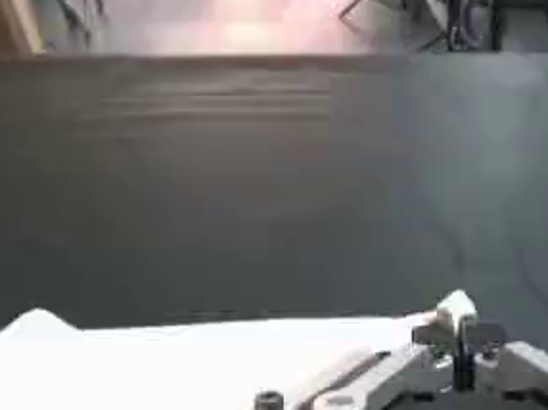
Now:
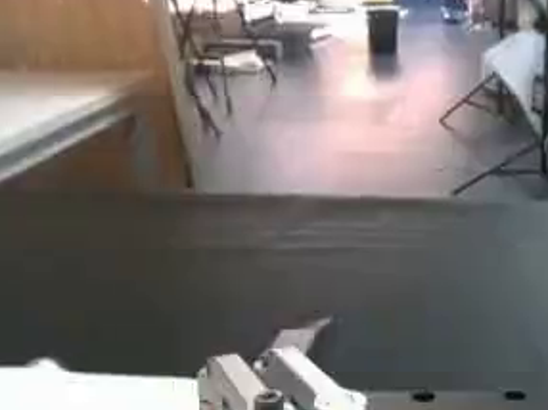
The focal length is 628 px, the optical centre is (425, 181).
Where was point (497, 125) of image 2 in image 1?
[400, 20]
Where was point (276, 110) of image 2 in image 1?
[157, 8]
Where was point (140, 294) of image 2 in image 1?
out of view
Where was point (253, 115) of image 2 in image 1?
[130, 14]
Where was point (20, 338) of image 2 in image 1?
out of view
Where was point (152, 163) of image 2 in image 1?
out of view
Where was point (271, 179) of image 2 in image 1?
hidden
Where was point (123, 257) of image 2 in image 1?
out of view
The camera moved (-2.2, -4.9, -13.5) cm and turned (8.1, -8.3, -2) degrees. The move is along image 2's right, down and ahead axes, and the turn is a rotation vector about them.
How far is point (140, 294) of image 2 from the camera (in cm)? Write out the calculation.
In image 1: out of view, so can't triangulate
Depth by eye: about 50.5 cm
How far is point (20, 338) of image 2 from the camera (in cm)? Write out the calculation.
In image 1: out of view, so can't triangulate
Depth by eye: about 45.2 cm
